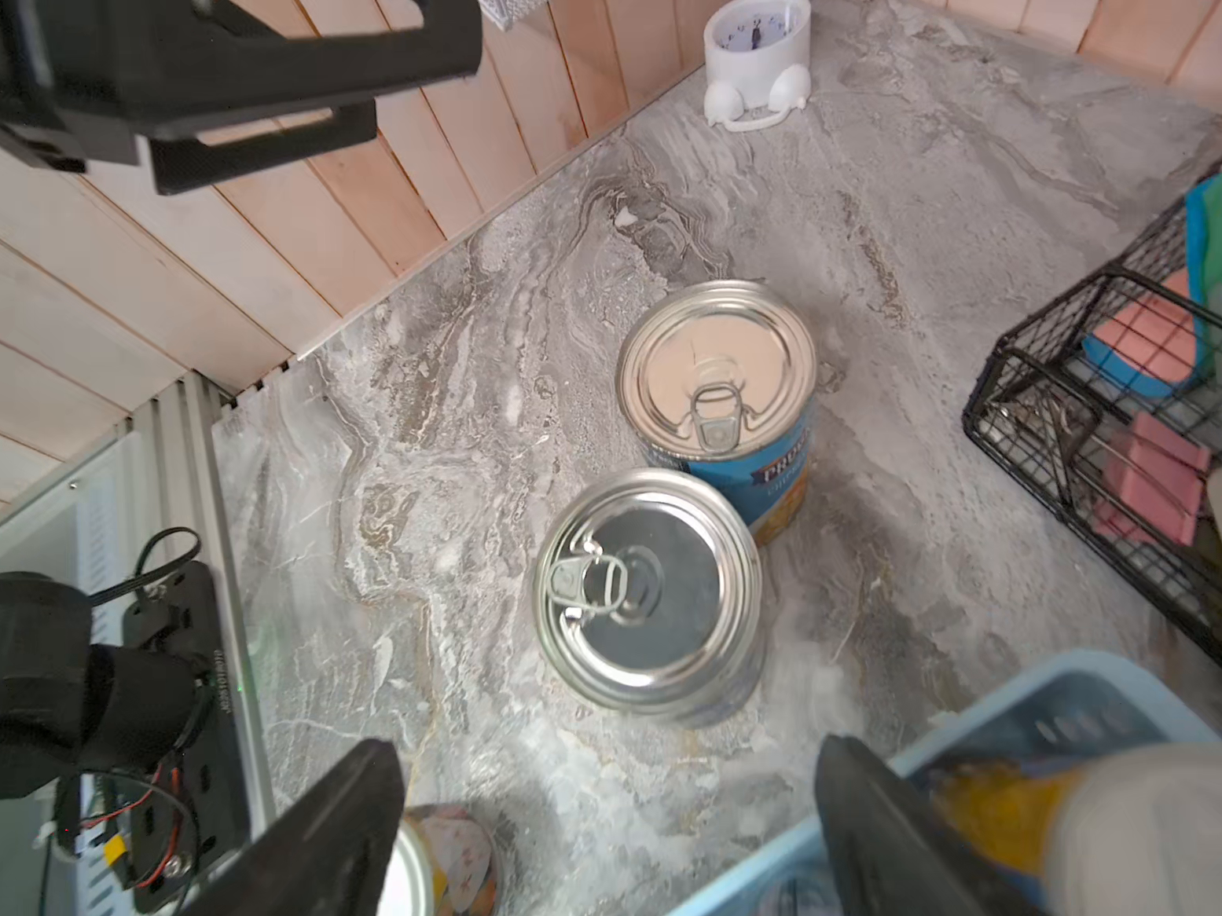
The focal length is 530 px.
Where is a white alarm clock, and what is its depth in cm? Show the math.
Position in the image: (756, 34)
Opposite edges: (706, 65), (808, 65)
Span in pixels = 808 - 706 = 102 px
Physical span: about 8.3 cm
Depth = focal length * physical span / span in pixels = 530 * 8.3 / 102 = 43.1 cm
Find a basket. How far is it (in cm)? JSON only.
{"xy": [1070, 434], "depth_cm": 27.5}
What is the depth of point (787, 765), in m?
0.250
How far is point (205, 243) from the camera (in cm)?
43.1
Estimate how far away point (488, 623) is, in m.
0.323
